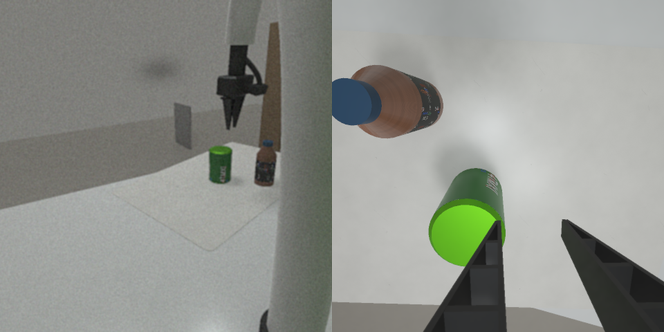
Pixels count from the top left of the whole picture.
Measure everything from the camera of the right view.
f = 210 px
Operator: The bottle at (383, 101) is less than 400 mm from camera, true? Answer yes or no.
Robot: yes
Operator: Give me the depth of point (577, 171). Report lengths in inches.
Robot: approx. 11.9 in
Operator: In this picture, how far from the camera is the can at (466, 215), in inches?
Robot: approx. 7.7 in
